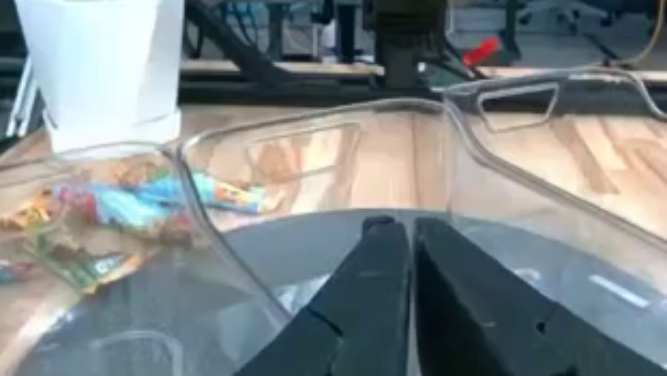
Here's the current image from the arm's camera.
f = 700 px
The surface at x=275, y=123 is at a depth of 68.1 centimeters.
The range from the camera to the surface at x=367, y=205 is 54.8 centimeters.
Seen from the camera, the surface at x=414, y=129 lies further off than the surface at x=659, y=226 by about 19.1 centimeters.
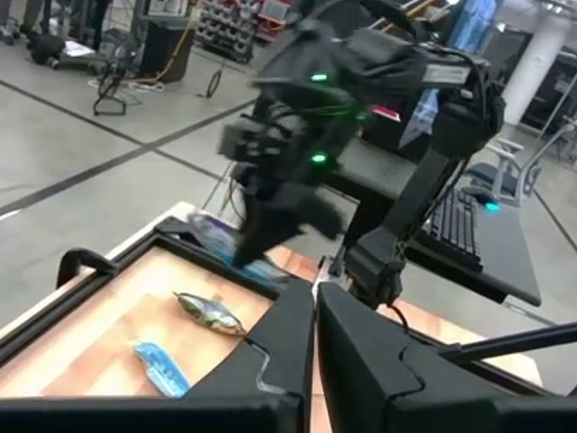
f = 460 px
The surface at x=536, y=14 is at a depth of 459.8 centimeters.
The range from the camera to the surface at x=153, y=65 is 410.5 centimeters.
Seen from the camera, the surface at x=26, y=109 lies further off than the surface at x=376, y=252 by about 233.8 centimeters.
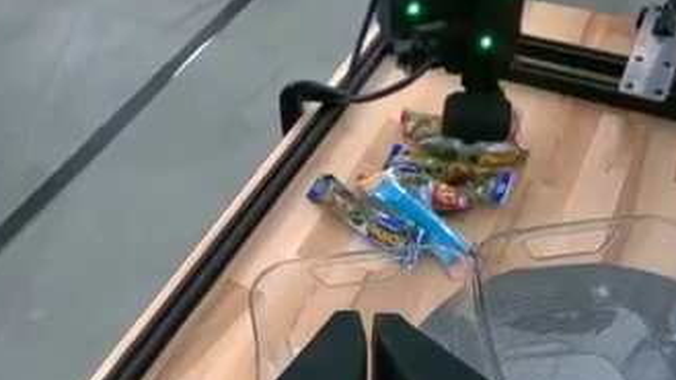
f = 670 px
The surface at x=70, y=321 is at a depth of 161.2 centimeters.
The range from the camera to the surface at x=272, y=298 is 61.9 centimeters.
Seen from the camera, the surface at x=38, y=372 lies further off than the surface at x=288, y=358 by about 94.3 centimeters.
